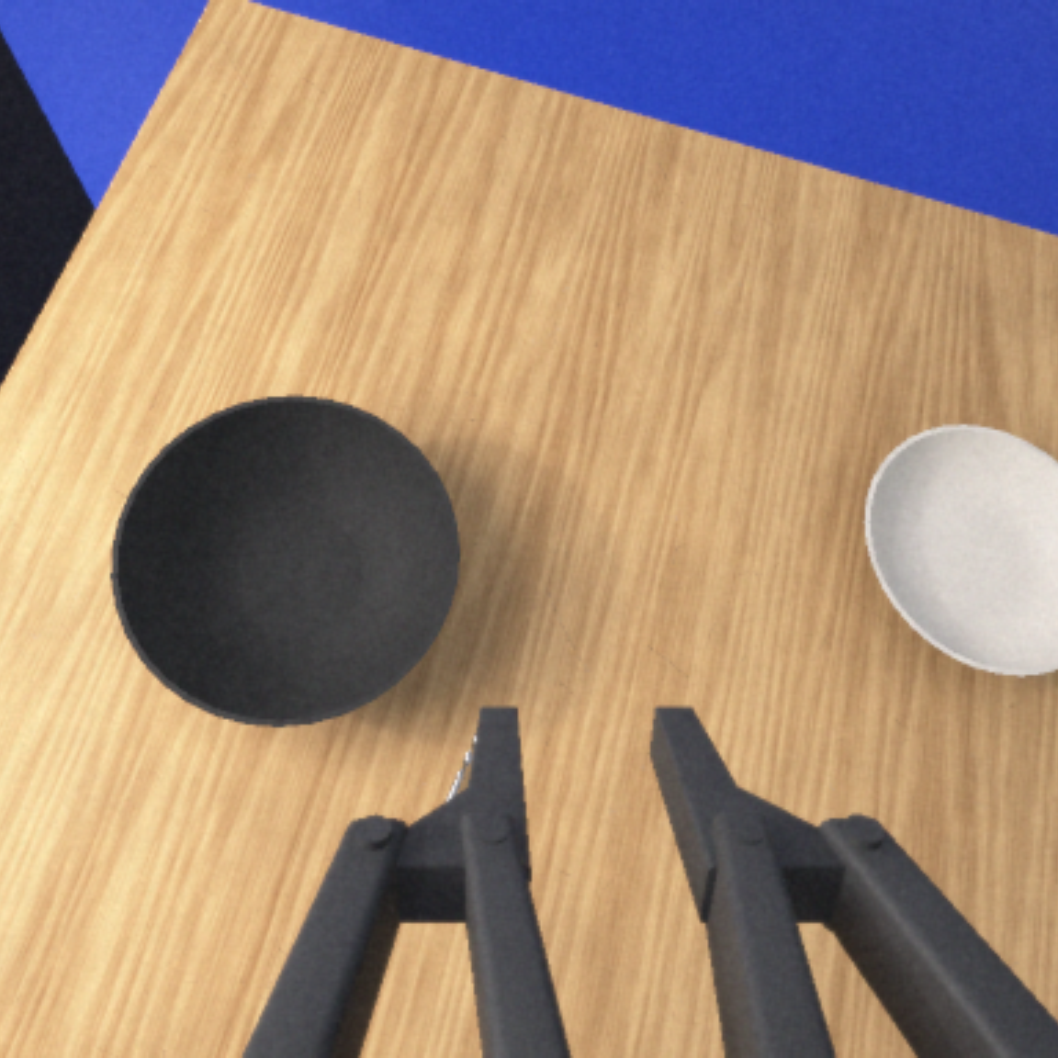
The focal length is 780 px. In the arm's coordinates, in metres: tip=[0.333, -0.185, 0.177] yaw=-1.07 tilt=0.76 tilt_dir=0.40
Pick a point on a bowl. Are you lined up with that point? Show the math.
Bowl: pixel (285, 560)
Where the gripper would land if lowered vertically: (459, 761)
Error right in the image ~ -0.092 m
Error up in the image ~ 0.101 m
Image right, in the arm's axes = (cos(yaw), sin(yaw)) = (cos(-1.07), sin(-1.07)) = (0.480, -0.877)
Image up, in the arm's axes = (-sin(yaw), cos(yaw)) = (0.877, 0.480)
Move = error right * image right + error up * image up = -0.092 * (0.480, -0.877) + 0.101 * (0.877, 0.480) = (0.044, 0.129) m
Target = tip + move = (0.333, -0.185) + (0.044, 0.129) = (0.377, -0.056) m
Distance to move = sqrt(0.044**2 + 0.129**2) = 0.136 m
Lined up (within 0.02 m)? 0.136 >= 0.02, so no
